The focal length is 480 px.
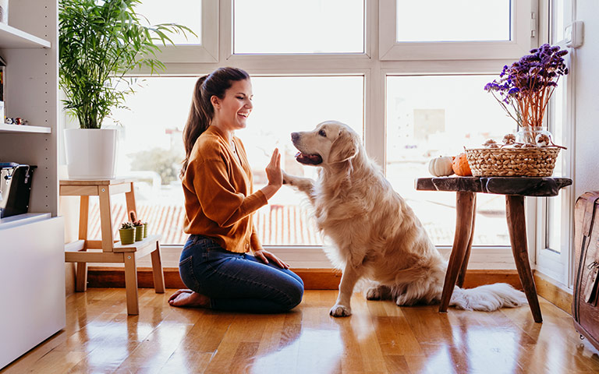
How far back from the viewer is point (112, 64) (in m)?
2.39

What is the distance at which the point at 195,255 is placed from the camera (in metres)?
2.25

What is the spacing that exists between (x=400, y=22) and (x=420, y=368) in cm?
195

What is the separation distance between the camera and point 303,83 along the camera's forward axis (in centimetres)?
285

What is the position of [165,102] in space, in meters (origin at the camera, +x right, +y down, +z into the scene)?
(-0.81, -0.51, 2.90)

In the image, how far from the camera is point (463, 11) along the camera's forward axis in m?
2.77

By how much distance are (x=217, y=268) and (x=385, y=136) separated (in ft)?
4.14

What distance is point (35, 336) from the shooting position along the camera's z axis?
70.5 inches

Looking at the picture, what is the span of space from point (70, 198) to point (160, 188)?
50 centimetres

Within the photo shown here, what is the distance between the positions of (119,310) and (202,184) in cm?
77

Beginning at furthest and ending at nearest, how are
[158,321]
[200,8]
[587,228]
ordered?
[200,8] > [158,321] > [587,228]

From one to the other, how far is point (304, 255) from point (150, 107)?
1.30 meters

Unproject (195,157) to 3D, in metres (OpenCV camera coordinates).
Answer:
(-0.47, -0.14, 2.17)

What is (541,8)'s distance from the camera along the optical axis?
105 inches

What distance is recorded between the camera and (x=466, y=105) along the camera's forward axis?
111 inches

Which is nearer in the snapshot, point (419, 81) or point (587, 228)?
point (587, 228)

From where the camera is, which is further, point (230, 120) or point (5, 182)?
point (230, 120)

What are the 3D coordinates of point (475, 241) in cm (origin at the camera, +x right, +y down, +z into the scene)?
(106, 33, 288)

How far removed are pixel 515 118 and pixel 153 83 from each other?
214 centimetres

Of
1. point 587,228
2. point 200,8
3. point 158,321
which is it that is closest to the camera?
point 587,228

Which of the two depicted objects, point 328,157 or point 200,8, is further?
point 200,8

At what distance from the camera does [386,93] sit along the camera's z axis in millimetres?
2803

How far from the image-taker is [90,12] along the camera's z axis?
2.26m
